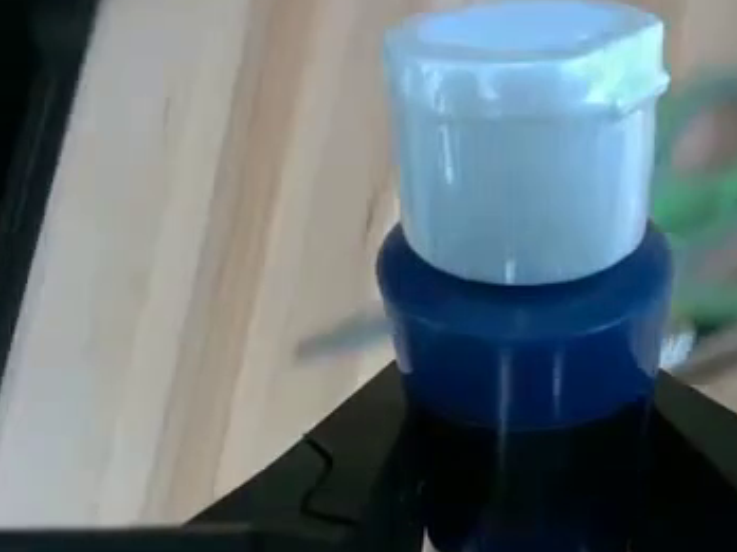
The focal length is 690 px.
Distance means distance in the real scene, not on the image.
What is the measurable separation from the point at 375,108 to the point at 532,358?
204mm

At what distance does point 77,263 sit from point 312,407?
0.362ft

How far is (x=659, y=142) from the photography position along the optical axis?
219mm

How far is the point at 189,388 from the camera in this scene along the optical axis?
0.260 m

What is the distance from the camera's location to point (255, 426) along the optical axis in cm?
25.1

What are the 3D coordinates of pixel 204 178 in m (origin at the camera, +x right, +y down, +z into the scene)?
(-0.060, -0.037, 0.271)

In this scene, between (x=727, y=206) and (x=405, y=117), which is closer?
(x=405, y=117)

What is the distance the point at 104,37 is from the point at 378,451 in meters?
0.269

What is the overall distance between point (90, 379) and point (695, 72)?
0.802 ft

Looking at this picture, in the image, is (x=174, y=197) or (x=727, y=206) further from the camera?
(x=174, y=197)

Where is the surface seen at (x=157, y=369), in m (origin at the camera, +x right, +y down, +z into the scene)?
(-0.076, 0.034, 0.265)

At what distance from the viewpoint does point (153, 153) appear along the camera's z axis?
27.9 cm

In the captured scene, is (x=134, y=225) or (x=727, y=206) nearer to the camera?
(x=727, y=206)

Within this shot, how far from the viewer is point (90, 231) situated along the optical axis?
282 millimetres

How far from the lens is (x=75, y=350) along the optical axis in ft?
0.907

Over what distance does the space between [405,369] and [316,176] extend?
7.40 inches

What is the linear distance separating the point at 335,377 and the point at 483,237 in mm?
189

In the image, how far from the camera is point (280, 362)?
25.1cm

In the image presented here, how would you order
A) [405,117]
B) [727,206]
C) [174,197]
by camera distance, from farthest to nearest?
[174,197]
[727,206]
[405,117]

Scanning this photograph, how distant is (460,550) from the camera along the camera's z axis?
0.079 meters

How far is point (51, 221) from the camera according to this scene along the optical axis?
28.8cm

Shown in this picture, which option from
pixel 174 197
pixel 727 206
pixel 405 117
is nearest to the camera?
pixel 405 117

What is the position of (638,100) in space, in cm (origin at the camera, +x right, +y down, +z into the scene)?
(2.3, -1.5, 5.5)
